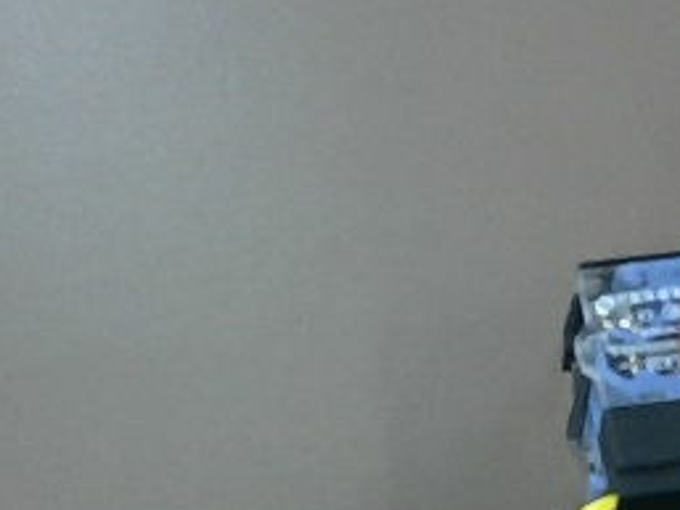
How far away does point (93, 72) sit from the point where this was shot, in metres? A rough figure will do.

0.25

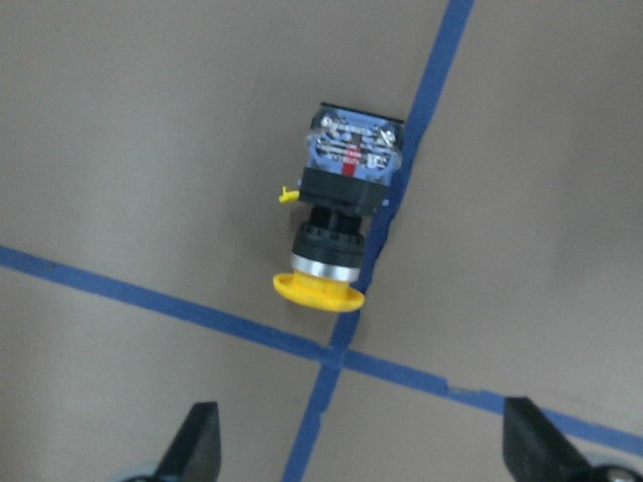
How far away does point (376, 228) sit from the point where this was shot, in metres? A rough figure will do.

0.21

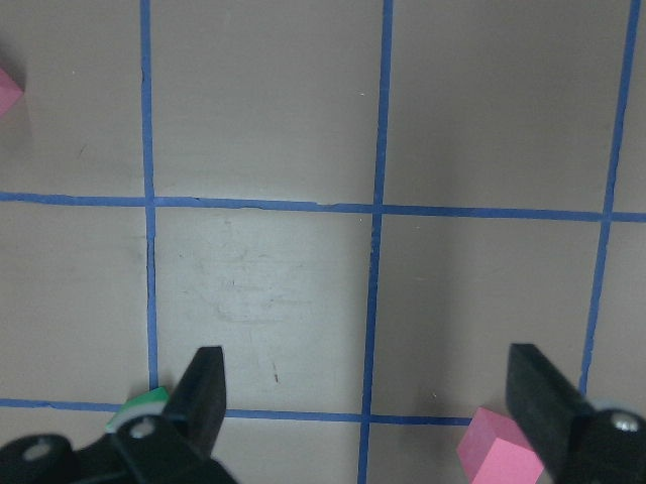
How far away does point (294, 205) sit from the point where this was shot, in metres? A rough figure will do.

0.49

